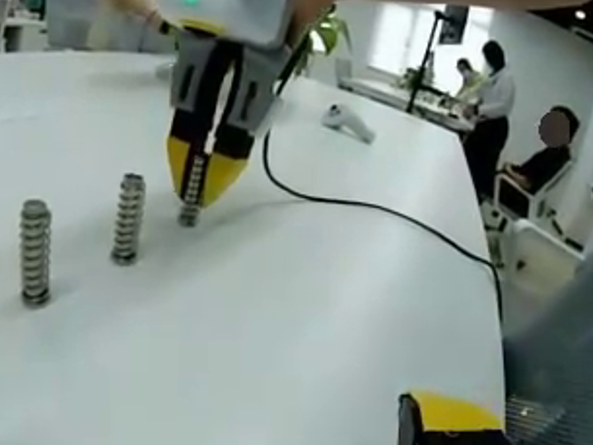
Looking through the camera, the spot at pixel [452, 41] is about two hundred fifty-five centimetres away.
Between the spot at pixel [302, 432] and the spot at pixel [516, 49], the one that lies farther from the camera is the spot at pixel [516, 49].
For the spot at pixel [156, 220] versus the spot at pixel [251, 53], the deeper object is the spot at pixel [156, 220].
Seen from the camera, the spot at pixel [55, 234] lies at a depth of twenty-four centimetres.
